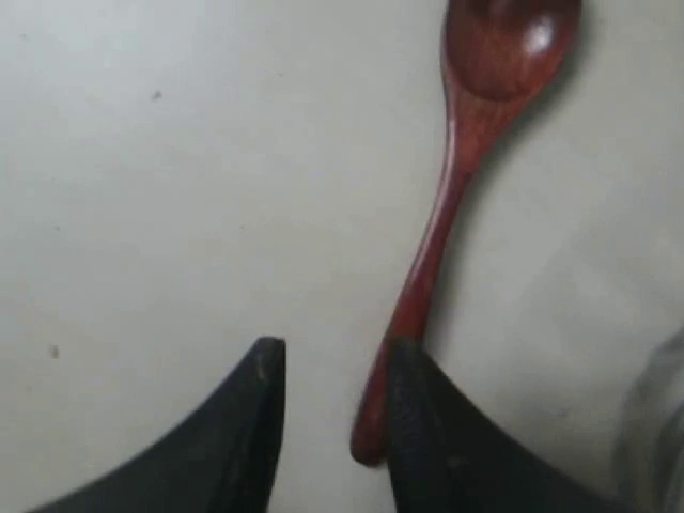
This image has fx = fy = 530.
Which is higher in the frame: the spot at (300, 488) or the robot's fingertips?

The robot's fingertips.

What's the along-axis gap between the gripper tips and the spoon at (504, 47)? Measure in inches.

~2.9 in.

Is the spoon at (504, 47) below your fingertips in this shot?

No.

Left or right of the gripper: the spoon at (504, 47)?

Right.

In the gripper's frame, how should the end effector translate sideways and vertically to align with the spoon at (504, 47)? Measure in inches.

2.1 in right, then 2.7 in up.

